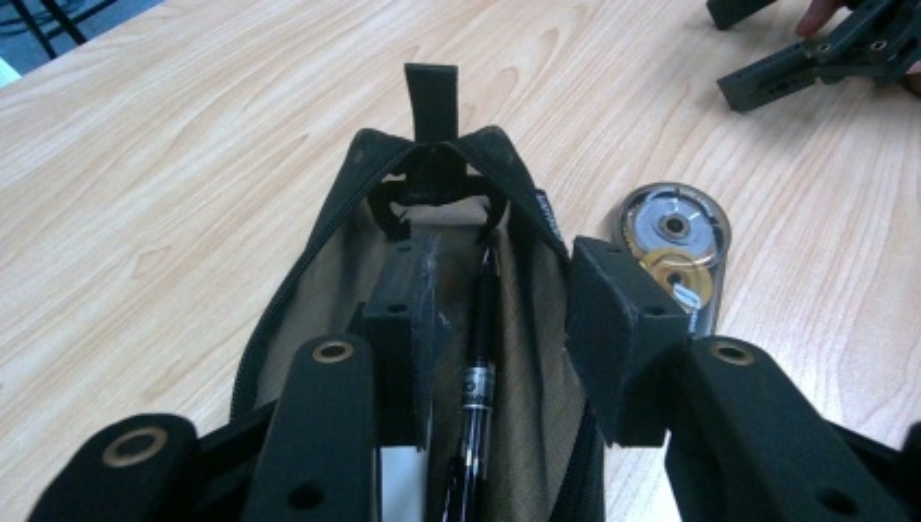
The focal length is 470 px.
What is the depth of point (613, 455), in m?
0.173
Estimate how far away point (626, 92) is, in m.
0.276
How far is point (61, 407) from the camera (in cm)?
19.0
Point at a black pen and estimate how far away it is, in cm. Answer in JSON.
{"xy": [468, 464], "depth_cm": 16.6}
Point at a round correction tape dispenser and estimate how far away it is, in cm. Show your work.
Pixel: (672, 233)
Edge pixels: (639, 190), (721, 288)
Apparent size = √((721 − 639)² + (288 − 190)²) = 128 px
Actual size ≈ 5.6 cm
Depth = focal length × actual size ÷ apparent size = 470 × 5.6 ÷ 128 = 20.6 cm
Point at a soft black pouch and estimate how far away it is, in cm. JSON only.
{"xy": [435, 194], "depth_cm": 20.1}
